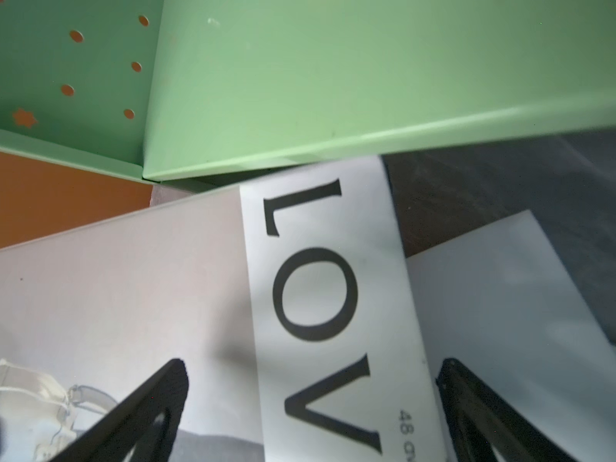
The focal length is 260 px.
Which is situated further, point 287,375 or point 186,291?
point 186,291

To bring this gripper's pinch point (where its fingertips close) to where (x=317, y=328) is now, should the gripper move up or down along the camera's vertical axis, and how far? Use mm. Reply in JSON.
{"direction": "up", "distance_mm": 17}

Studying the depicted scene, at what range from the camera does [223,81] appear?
0.11 metres

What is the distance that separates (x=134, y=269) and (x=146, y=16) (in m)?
0.16

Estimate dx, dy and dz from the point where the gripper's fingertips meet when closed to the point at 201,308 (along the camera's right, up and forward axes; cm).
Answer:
(-4.7, 1.8, 1.5)

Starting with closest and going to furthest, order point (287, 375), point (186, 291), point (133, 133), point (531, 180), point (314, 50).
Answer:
point (314, 50), point (287, 375), point (186, 291), point (531, 180), point (133, 133)

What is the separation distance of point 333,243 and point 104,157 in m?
0.15

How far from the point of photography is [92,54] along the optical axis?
155 mm

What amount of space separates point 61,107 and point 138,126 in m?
0.04

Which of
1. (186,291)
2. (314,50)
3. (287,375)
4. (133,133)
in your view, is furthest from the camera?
(133,133)

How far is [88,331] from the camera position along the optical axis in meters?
0.13

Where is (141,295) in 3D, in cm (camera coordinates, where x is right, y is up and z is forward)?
(-7.9, -2.8, 12.4)

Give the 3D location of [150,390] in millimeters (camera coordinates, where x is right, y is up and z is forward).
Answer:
(-47, -44, 79)

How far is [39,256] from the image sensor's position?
0.15m

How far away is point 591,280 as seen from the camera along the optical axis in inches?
4.68

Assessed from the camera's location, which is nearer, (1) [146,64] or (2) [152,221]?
(2) [152,221]

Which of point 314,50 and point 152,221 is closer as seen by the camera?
point 314,50

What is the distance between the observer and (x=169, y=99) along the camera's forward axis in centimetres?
15.1

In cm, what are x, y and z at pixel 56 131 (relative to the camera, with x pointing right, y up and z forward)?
(-14.0, 5.2, 14.6)

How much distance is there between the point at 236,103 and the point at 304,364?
0.309 ft

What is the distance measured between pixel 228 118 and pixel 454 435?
0.13 meters

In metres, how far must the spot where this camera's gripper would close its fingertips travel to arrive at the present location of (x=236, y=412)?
0.03

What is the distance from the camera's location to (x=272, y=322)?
0.324 feet

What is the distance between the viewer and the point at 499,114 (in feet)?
0.15

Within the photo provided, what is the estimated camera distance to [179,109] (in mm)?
140

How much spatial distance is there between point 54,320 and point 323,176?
0.16 m

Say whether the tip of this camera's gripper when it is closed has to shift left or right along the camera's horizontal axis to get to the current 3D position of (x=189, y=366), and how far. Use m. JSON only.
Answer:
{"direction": "left", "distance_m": 0.052}
